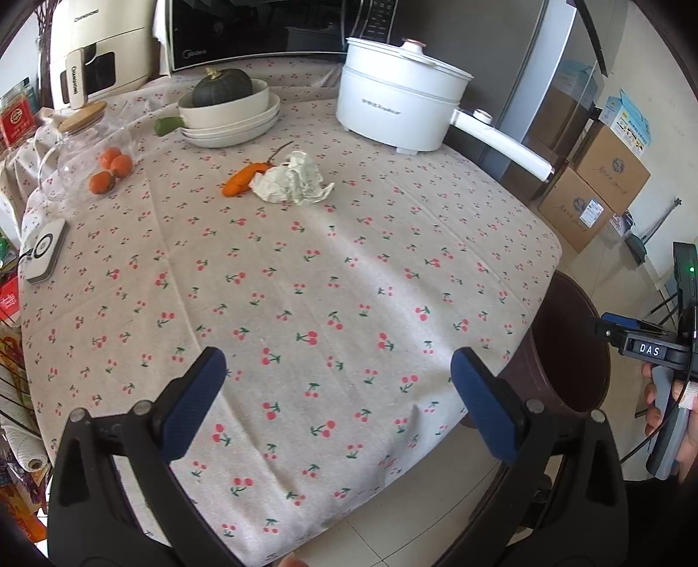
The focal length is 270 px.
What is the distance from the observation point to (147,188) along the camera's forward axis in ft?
0.935

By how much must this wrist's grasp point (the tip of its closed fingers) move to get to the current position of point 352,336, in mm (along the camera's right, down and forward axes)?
(13, 17, 92)

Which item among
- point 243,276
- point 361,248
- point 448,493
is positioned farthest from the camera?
point 448,493

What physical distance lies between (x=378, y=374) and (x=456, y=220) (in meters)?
0.234

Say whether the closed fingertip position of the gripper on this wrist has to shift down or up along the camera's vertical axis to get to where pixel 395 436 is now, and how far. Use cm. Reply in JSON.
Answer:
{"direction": "down", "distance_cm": 8.3}

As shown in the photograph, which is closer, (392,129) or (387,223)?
(387,223)

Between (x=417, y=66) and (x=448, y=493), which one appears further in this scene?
(x=448, y=493)

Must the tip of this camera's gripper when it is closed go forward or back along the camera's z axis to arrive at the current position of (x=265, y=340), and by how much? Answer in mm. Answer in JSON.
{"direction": "forward", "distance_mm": 77}

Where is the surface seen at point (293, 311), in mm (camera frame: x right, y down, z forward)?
(-38, 32, 227)

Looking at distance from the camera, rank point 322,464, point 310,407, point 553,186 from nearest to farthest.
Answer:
point 322,464
point 310,407
point 553,186

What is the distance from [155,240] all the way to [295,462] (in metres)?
0.254

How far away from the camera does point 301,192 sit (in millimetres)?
273

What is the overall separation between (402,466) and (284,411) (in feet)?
0.414

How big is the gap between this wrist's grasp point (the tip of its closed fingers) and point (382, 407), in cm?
9.7

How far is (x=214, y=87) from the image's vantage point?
0.974 feet

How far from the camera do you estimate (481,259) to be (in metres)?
0.290

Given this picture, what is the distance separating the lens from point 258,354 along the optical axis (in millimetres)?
200

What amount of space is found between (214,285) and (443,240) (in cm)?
25.2

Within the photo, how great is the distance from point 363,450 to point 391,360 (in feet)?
0.266

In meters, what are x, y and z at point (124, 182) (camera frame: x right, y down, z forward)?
(-0.315, -0.135, 0.286)

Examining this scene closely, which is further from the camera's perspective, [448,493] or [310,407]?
[448,493]

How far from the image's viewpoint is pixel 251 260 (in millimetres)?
250

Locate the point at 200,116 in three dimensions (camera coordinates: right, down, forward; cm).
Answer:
(-19.6, -22.7, 30.0)

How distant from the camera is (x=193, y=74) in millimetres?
329

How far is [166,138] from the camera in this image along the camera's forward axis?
354 mm

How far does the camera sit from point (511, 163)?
50.5 cm

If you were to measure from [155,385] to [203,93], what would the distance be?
391mm
